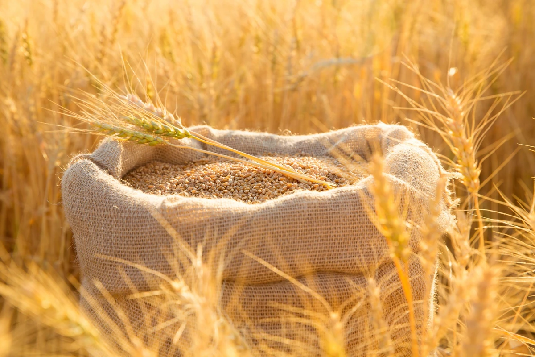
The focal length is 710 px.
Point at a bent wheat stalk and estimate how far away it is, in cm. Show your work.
Location: (158, 128)
Edge pixels: (74, 98), (333, 184)
Apparent size = √((333 − 74)² + (184 − 98)²) = 273 px
Real size ≈ 26.8 cm
Distance from the camera = focal length × real size / apparent size = 710 × 26.8 / 273 = 69.7 cm
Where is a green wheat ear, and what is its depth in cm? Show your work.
Location: (126, 134)
Edge pixels: (91, 124), (162, 142)
Apparent size = √((162 − 91)² + (142 − 124)²) = 73 px
Real size ≈ 7.1 cm
Distance from the camera = focal length × real size / apparent size = 710 × 7.1 / 73 = 69.1 cm
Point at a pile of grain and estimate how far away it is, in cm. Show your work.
Location: (237, 178)
Edge pixels: (125, 180), (357, 175)
Apparent size = √((357 − 125)² + (180 − 175)²) = 232 px
Real size ≈ 23.6 cm
Distance from the camera = focal length × real size / apparent size = 710 × 23.6 / 232 = 72.2 cm
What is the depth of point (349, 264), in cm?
62.2
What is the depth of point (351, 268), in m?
0.623
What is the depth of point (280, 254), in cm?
61.0
